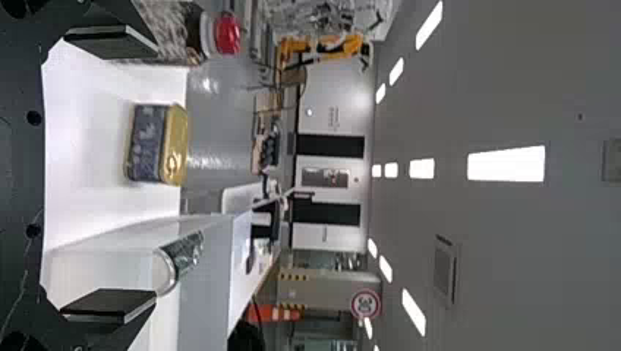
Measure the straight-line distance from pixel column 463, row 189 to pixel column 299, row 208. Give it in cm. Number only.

733.2

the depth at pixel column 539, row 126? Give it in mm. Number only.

2472

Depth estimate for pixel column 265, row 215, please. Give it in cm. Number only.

149.7

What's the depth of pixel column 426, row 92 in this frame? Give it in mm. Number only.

5394

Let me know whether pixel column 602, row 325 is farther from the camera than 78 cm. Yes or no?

Yes

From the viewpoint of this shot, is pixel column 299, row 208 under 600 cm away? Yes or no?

No

